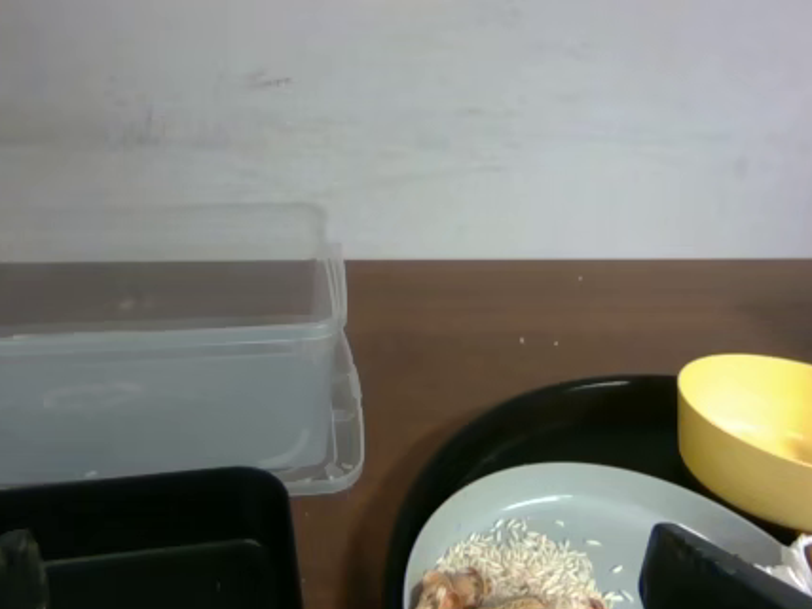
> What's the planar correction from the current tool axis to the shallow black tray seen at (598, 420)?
right: 15.9 centimetres; down: 14.6 centimetres
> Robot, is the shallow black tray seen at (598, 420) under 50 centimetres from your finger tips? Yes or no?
yes
